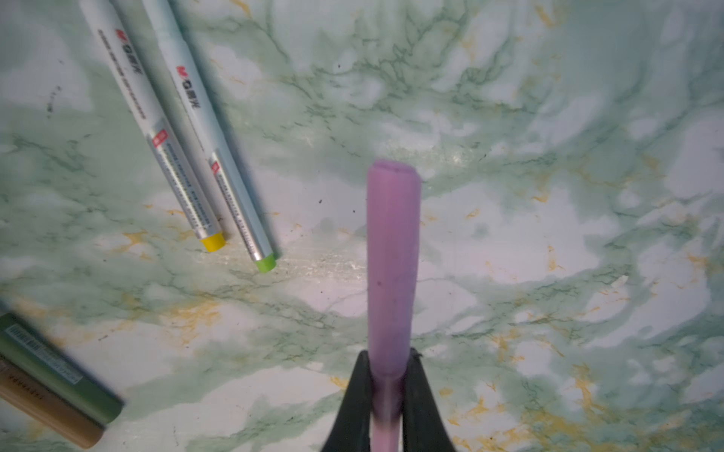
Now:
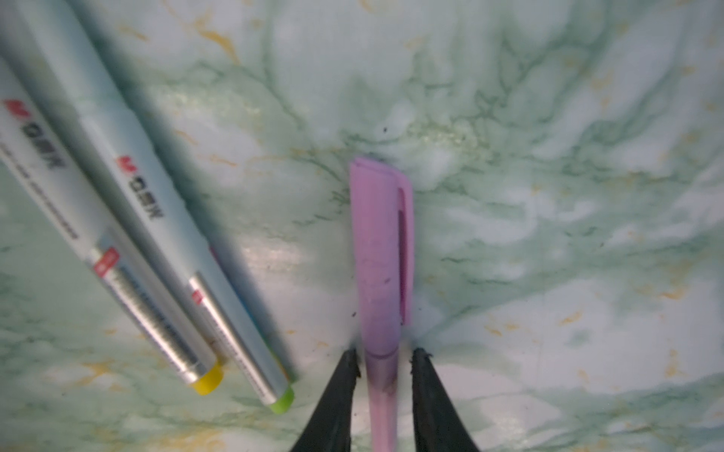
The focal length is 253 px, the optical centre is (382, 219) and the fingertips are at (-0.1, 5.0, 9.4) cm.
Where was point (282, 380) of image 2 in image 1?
[269, 252]
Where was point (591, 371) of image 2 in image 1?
[494, 262]
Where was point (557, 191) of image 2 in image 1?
[450, 114]
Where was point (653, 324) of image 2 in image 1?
[531, 222]
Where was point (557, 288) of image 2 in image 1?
[459, 188]
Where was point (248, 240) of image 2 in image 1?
[250, 138]
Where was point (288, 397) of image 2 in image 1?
[271, 262]
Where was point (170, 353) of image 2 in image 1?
[192, 211]
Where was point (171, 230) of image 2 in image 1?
[204, 117]
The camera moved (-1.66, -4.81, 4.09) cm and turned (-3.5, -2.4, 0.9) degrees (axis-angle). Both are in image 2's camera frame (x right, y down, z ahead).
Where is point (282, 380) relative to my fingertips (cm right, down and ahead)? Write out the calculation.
In image 1: (269, 252)
Lens distortion: small
Without the rotation = (269, 252) rotated by (3.5, 2.4, -0.9) degrees = (283, 238)
Parallax in y = 238 - 380 = -142 px
Pixels from centre = 238 - 219 = 19 px
Depth = (focal length * move down - pixels from centre * move ahead) / parallax = (253 * (-4.81) - 19 * 4.09) / (-142) = (-1216.93 - 77.71) / (-142) = -1294.64 / (-142) = 9.1 cm
Right of the camera ~ -3.7 cm
Down from the camera ~ 5.5 cm
Offset = (right, down, depth) - fingertips = (-3.7, 5.5, 9.1) - (-0.1, 5.0, 9.4) = (-3.6, 0.5, -0.3) cm
If I closed now, would that point be between the fingertips? maybe
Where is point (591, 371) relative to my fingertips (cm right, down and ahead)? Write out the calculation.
In image 1: (494, 262)
Lens distortion: small
Without the rotation = (494, 262) rotated by (3.5, 2.4, -0.9) degrees = (506, 245)
Parallax in y = 245 - 371 = -126 px
Pixels from centre = 245 - 219 = 26 px
Depth = (focal length * move down - pixels from centre * move ahead) / parallax = (253 * (-4.81) - 26 * 4.09) / (-126) = (-1216.93 - 106.34) / (-126) = -1323.27 / (-126) = 10.5 cm
Right of the camera ~ 8.7 cm
Down from the camera ~ 5.9 cm
Offset = (right, down, depth) - fingertips = (8.7, 5.9, 10.5) - (-0.1, 5.0, 9.4) = (8.8, 0.9, 1.1) cm
If I closed now, would that point be between the fingertips? no
